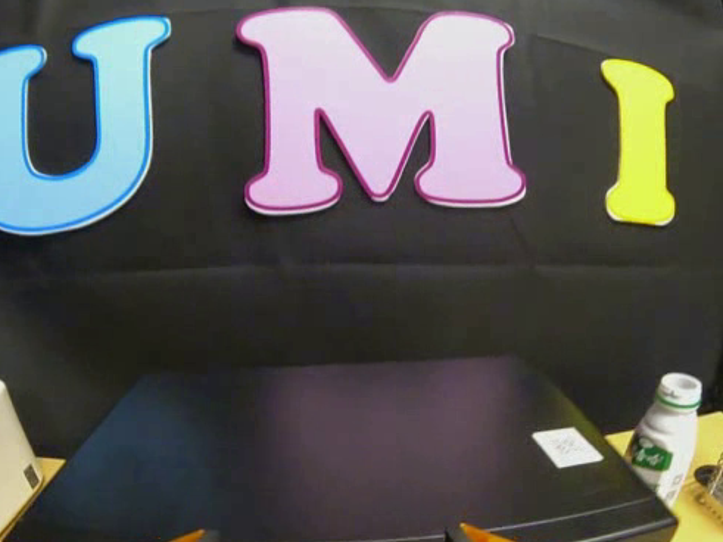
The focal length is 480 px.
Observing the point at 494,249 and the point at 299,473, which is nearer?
the point at 299,473

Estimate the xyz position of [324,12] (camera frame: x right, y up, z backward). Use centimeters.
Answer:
(-4.1, 38.6, -53.7)

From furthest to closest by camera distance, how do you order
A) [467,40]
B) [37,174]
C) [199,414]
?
[467,40] > [37,174] > [199,414]

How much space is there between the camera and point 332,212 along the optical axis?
578mm

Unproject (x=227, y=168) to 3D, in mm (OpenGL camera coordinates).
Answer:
(-156, 143, -548)

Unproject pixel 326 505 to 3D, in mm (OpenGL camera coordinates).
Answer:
(-16, -125, -200)

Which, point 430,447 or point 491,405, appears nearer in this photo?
point 430,447

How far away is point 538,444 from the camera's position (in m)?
0.247

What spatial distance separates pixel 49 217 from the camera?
0.510 metres

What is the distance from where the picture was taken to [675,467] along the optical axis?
0.299m

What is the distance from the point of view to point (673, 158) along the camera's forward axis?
66.4 centimetres

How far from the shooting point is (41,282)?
51.8 cm

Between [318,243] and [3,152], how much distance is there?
0.443 m

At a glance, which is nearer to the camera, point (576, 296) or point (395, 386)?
point (395, 386)

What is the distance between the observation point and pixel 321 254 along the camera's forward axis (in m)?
0.583

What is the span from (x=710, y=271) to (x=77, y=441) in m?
1.091

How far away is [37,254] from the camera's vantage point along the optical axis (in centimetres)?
51.2

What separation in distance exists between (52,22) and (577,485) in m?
0.780

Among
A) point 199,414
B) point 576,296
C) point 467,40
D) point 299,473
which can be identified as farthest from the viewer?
point 576,296

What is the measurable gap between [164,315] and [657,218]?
747 mm

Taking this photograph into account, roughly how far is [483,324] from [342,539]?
1.625 ft

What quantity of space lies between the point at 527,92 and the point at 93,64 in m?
0.569

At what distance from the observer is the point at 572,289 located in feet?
2.154
